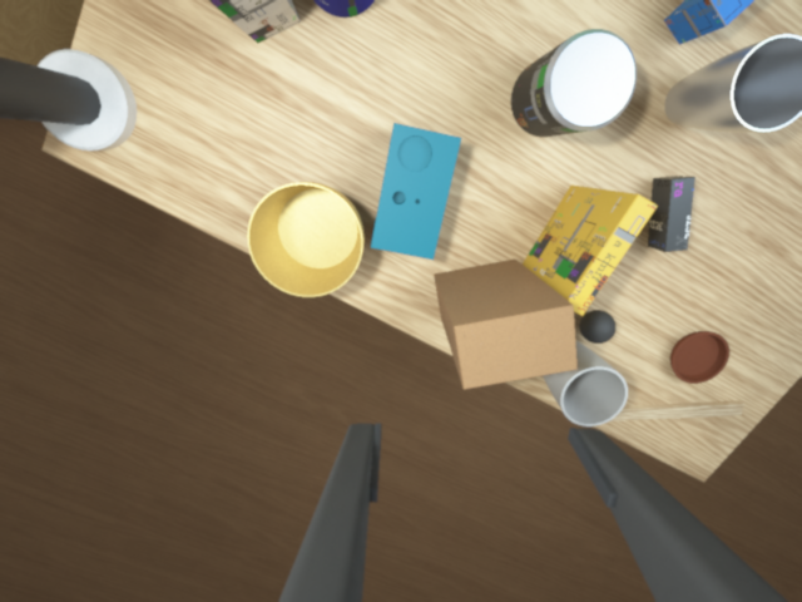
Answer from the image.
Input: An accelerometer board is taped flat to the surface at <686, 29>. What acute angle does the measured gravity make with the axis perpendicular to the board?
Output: 90°
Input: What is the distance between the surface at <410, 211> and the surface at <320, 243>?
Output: 12.2 cm
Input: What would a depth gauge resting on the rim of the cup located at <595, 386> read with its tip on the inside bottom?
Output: 8.3 cm
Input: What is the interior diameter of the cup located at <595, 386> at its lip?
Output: 6.6 cm
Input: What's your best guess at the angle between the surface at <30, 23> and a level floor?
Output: 90°
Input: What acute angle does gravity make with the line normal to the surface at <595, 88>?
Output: 0°
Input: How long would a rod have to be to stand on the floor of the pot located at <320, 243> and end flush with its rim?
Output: 7.5 cm
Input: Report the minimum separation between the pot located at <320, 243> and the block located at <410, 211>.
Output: 0.7 cm
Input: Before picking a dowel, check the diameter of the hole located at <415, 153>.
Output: 3.2 cm
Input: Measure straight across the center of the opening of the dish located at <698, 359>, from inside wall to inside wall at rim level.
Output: 6.3 cm
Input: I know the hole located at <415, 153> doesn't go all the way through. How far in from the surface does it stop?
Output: 0.4 cm
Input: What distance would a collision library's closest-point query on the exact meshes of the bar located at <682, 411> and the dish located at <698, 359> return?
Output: 3.6 cm
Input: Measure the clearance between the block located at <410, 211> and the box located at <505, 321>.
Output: 3.0 cm
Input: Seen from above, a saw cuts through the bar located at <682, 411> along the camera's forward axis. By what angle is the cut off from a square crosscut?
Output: 2°
